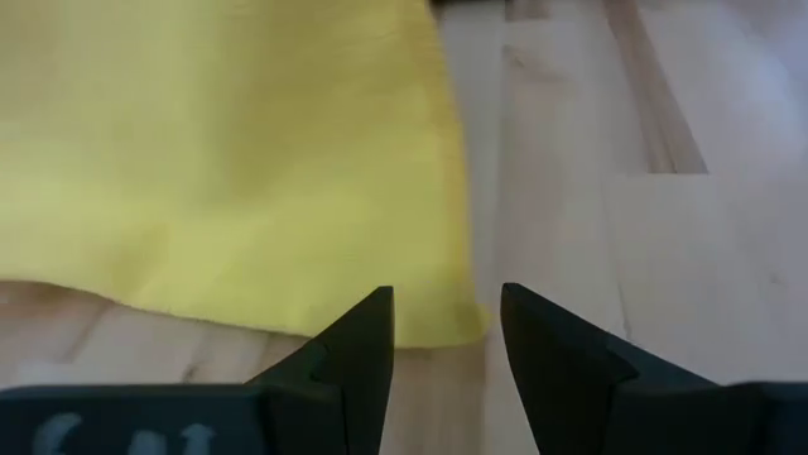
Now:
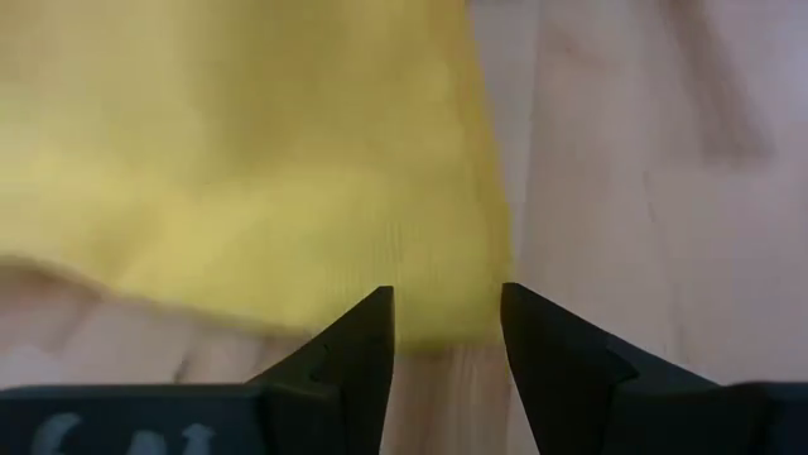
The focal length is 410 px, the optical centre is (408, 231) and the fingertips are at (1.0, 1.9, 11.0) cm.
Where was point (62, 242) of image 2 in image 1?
[70, 264]
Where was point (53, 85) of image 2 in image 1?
[54, 109]
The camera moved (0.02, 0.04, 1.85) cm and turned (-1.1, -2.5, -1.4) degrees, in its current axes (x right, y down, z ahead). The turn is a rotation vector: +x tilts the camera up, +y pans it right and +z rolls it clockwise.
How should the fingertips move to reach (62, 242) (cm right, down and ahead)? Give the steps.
Match in image 1: (70, 264)
Lens distortion: small
With the camera's turn undone = (70, 264) rotated by (1.1, 2.5, 1.4) degrees = (99, 247)
Parallax in x = 99 - 62 = 37 px
Pixels from centre = 99 - 408 = -309 px
Depth = (focal length * move right - pixels from centre * move ahead) / parallax = (410 * 0.02 - (-309) * 1.85) / 37 = (8.2 - (-571.65)) / 37 = 579.85 / 37 = 15.7 cm
Right of the camera ≈ -13.4 cm
Down from the camera ≈ 0.4 cm
Offset = (right, down, depth) - fingertips = (-13.4, 0.4, 15.7) - (1.0, 1.9, 11.0) = (-14.4, -1.5, 4.7) cm
Between the fingers? no
